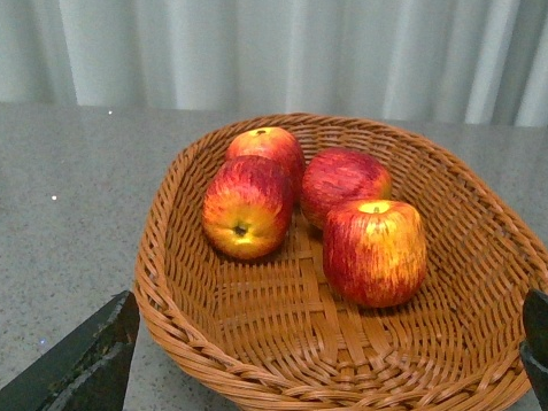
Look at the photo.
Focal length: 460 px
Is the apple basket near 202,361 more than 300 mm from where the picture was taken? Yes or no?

no

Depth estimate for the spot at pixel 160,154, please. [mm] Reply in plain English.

It's about 529 mm away.

